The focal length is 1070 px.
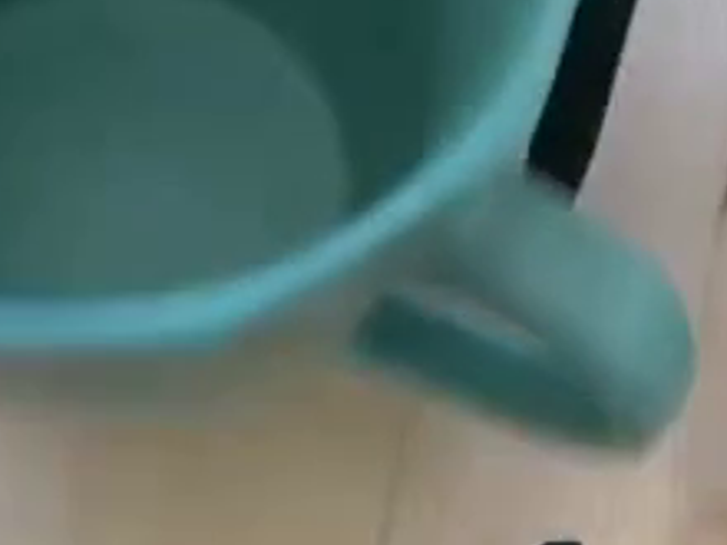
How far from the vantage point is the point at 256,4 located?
18.6cm

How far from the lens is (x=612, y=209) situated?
0.635ft

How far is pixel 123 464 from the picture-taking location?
6.76 inches

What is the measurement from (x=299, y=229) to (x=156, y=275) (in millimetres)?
23

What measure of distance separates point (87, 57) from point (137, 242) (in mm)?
31

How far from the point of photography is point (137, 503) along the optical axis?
0.558ft

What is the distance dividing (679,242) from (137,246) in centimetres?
9.3

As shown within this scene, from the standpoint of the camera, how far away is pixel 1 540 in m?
0.167

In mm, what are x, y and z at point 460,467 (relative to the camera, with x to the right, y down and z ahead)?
(16, 33, 178)

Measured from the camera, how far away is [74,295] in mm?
175

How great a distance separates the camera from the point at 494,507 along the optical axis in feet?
0.578

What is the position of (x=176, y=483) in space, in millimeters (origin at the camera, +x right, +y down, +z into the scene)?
(-28, 33, 172)

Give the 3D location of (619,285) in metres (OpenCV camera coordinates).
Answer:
(0.026, 0.001, 0.107)

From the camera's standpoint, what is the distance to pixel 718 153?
20.0 cm

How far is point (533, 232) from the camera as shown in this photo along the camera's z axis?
0.340 ft

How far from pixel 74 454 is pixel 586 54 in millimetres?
97
